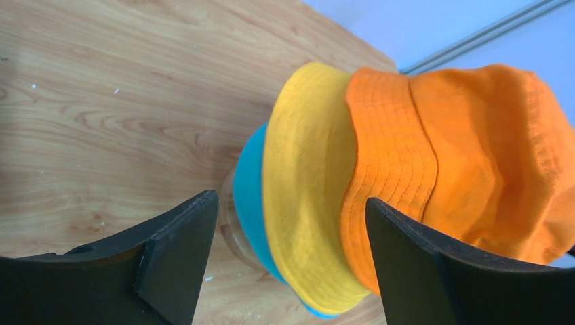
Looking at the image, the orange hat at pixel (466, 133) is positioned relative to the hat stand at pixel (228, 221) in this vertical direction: up.
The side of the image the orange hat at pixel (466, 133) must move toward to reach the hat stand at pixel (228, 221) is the left.
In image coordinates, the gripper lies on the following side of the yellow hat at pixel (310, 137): left.
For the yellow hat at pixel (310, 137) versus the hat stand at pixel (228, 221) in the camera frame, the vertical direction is up.
